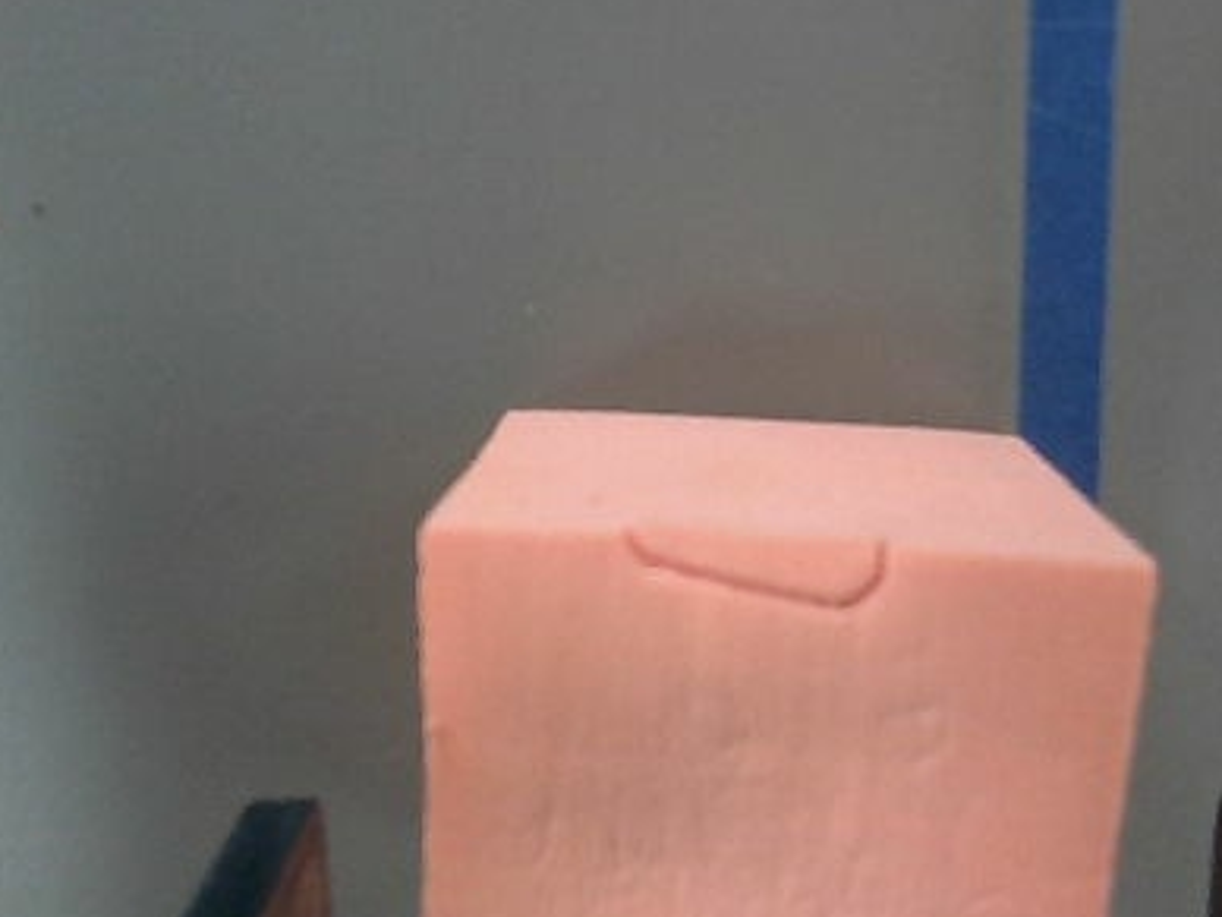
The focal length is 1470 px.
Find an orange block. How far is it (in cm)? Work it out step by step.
Location: (782, 691)
Opposite edges: (431, 776), (1115, 826)
Span in the image = √((1115 - 431)² + (826 - 776)²) = 686 px
True span ≈ 5.7 cm
Distance = focal length × true span / span in the image = 1470 × 5.7 / 686 = 12.2 cm
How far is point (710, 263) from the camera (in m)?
0.171
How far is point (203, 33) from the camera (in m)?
0.168
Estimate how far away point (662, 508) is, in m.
0.125
